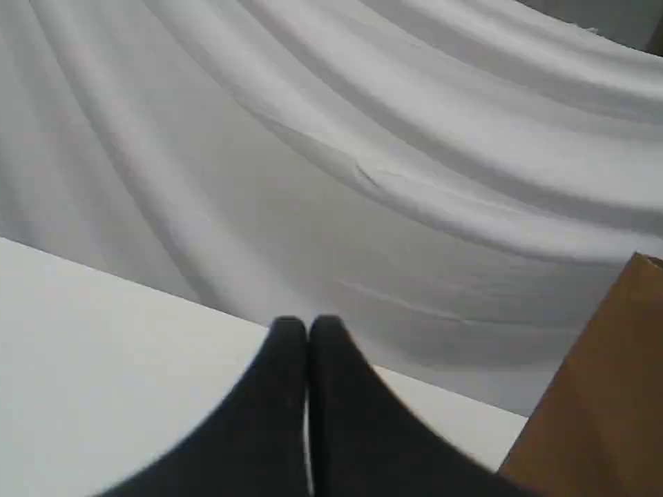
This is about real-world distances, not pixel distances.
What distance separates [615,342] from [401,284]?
3.337 feet

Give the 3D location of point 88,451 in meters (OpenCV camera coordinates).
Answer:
(-0.177, 0.147, 0.457)

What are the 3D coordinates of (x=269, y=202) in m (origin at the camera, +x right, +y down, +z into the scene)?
(-0.125, -0.093, 1.247)

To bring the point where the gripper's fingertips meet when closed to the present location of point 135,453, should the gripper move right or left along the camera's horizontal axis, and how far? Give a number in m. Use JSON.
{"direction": "left", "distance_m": 0.143}

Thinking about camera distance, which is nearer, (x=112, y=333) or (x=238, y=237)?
(x=112, y=333)

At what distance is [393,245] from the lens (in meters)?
1.302

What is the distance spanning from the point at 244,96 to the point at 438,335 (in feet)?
2.198

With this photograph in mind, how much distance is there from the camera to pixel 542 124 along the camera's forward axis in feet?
4.186

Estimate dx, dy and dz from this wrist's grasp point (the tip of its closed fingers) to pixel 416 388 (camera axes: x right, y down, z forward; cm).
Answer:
(10.3, 14.2, 62.7)

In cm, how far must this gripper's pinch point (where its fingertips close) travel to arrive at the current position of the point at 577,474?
27.1

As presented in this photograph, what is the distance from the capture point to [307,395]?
103mm

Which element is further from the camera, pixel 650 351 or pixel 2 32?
pixel 2 32

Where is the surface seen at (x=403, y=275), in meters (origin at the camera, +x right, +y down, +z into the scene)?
(0.153, 0.057, 1.334)

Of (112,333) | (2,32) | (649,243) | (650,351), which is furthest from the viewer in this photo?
(649,243)

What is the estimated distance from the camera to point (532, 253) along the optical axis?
1344 mm

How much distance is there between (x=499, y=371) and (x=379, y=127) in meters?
0.643

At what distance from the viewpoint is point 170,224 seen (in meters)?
1.250

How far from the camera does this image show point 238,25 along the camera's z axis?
1.144m

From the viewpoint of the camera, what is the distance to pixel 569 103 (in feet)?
4.181

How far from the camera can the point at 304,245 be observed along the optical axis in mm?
1287

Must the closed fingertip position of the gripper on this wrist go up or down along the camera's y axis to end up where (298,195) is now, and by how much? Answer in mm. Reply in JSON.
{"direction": "up", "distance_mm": 130}

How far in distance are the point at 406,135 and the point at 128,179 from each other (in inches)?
22.03

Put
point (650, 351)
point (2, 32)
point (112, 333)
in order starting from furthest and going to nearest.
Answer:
point (2, 32) > point (112, 333) > point (650, 351)

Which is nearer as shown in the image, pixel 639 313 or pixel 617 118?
pixel 639 313

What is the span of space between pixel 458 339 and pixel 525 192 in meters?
0.359

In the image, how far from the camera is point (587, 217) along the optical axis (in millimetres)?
1354

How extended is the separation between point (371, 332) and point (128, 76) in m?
0.734
